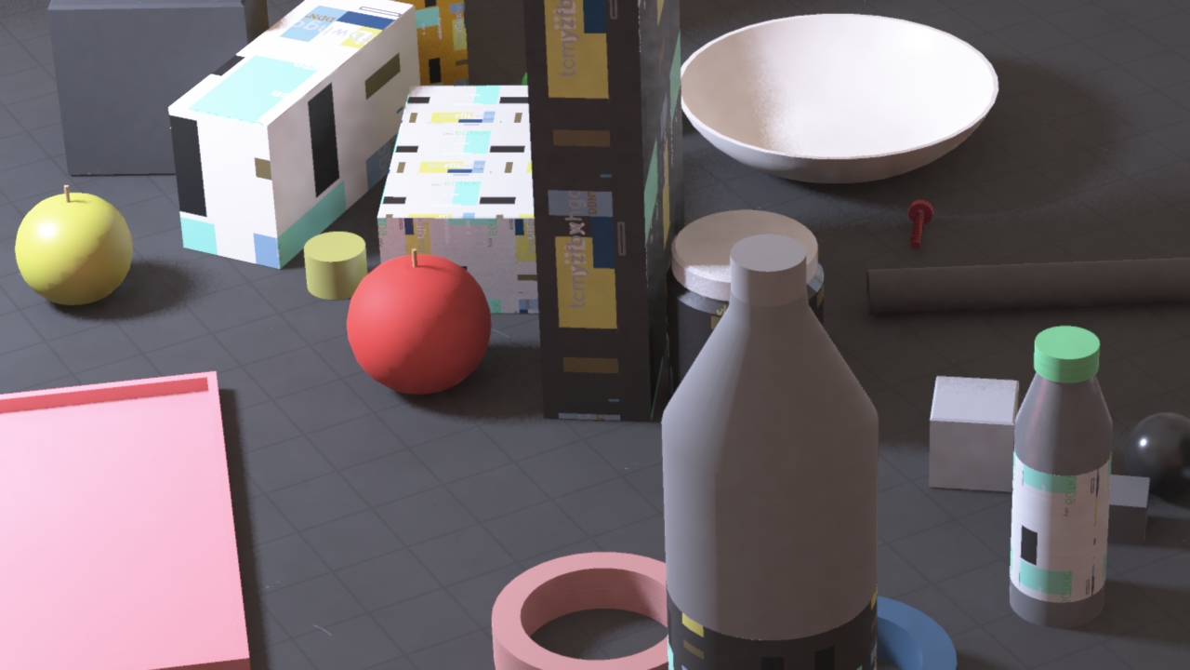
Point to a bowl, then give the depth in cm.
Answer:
[837, 96], 215.1 cm

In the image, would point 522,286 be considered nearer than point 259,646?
No

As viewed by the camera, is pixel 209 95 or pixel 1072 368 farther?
pixel 209 95

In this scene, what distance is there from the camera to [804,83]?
2.156 metres

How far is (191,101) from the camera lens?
1981mm

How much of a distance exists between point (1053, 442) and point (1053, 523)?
0.146 ft

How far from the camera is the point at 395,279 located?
184.3cm

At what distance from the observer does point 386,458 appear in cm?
182.2

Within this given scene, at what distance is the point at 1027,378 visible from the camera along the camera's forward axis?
186.8cm

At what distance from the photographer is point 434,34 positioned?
2.155 m

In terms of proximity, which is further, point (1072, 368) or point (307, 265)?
point (307, 265)

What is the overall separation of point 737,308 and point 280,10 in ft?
3.247

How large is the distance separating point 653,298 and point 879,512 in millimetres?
173

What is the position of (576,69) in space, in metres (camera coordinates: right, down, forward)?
(-0.009, -0.133, 1.740)

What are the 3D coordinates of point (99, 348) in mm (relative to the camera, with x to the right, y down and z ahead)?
(-276, 8, 1929)

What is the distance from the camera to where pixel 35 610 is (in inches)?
67.22

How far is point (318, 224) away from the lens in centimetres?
202.9

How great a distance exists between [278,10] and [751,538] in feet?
3.285

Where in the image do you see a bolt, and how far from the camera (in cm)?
(919, 219), 200.4 cm
